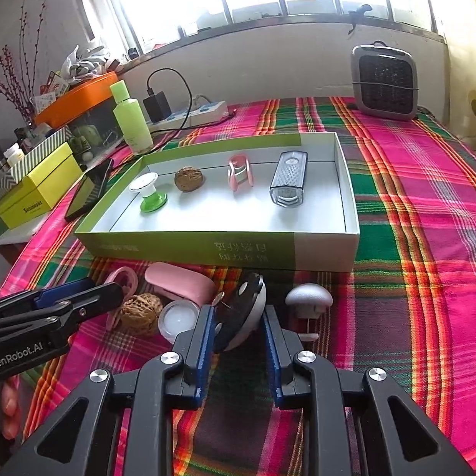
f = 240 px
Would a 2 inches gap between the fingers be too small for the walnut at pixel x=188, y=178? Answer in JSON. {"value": false}
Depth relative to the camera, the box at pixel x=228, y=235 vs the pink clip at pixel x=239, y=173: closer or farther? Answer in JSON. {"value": "closer"}
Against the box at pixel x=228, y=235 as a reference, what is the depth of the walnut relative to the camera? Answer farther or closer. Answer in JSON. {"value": "farther"}
